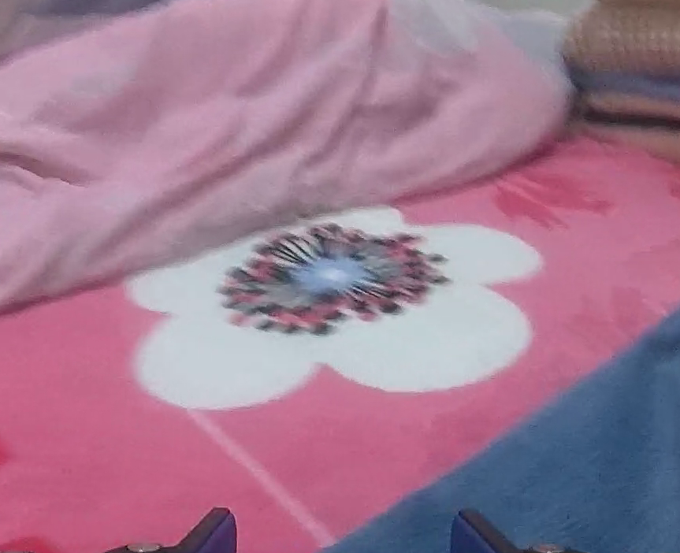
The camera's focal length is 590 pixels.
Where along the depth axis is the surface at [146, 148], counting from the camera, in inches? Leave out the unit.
17.1
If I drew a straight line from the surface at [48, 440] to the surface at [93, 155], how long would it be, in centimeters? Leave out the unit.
26.1
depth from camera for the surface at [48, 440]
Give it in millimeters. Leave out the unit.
241
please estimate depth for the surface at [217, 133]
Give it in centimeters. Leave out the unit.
42.6
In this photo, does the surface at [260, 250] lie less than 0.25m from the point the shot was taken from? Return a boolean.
False
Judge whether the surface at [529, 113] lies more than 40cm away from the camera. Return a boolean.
True
